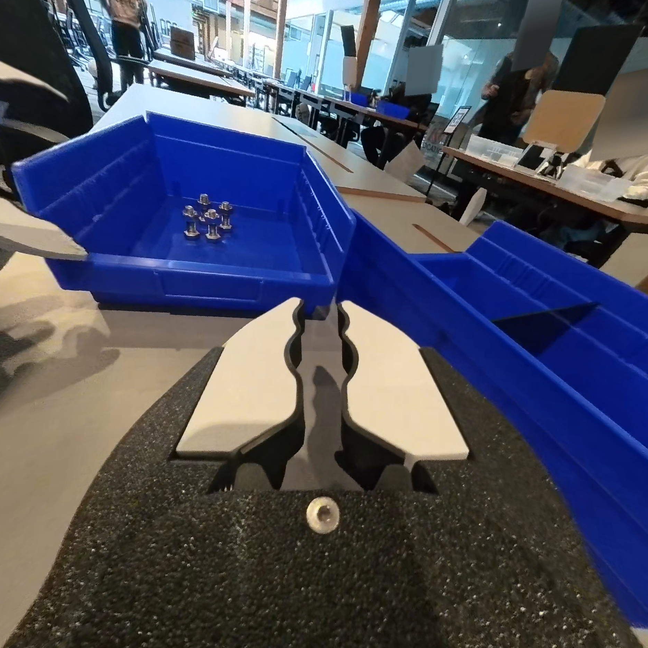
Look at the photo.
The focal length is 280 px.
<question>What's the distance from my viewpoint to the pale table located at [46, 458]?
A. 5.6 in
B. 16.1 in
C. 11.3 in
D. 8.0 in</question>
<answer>A</answer>
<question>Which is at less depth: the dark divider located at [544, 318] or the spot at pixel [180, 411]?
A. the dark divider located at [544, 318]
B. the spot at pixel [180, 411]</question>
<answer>B</answer>
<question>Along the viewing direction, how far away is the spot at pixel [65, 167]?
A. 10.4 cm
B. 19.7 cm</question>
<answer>B</answer>
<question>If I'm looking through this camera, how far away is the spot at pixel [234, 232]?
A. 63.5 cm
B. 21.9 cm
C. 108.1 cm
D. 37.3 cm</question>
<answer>D</answer>
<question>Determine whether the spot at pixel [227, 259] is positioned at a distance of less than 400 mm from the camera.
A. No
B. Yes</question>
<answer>B</answer>
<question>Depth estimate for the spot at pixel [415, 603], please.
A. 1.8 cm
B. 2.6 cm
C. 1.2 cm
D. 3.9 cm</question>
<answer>D</answer>
